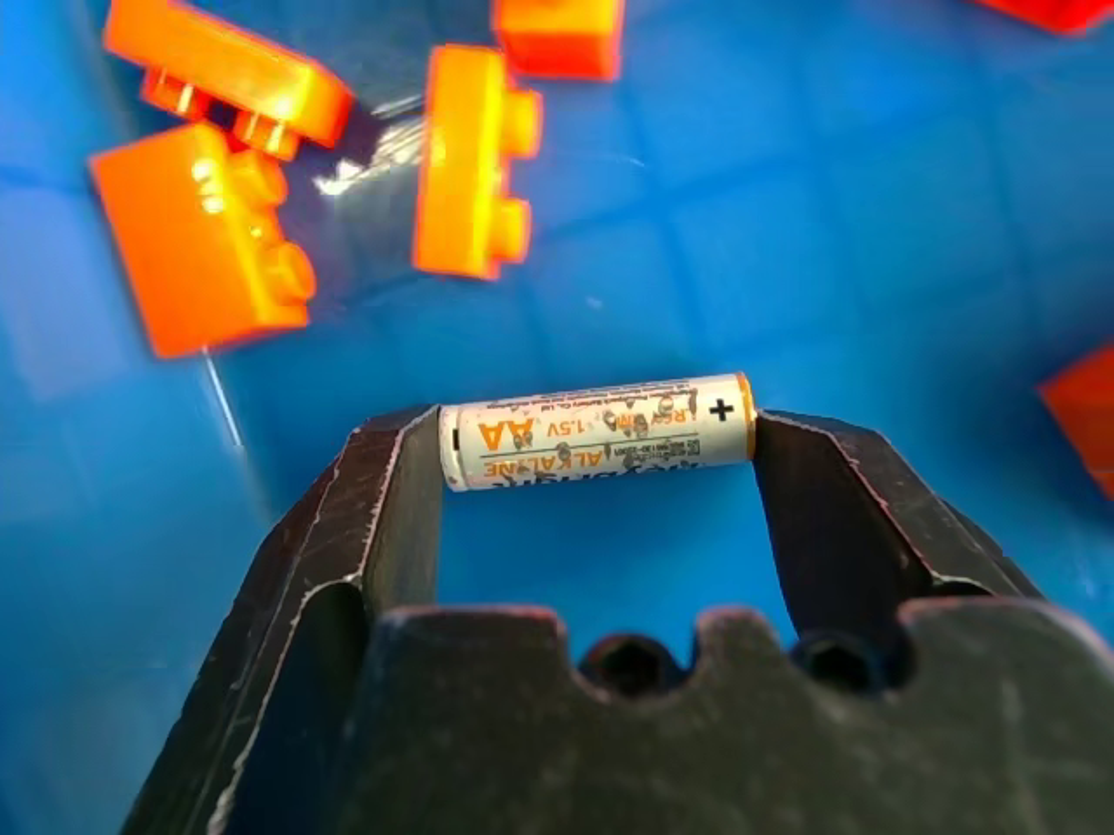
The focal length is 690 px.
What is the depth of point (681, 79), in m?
0.105
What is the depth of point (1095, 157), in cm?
10.2
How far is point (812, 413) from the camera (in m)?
0.108
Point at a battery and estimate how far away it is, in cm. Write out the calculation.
Pixel: (596, 434)
Edges: (440, 449), (756, 416)
Size in pixels = sqrt((756 - 440)^2 + (449 - 416)^2) = 318 px
Real size: about 4.9 cm
Distance = focal length * real size / size in pixels = 690 * 4.9 / 318 = 10.6 cm
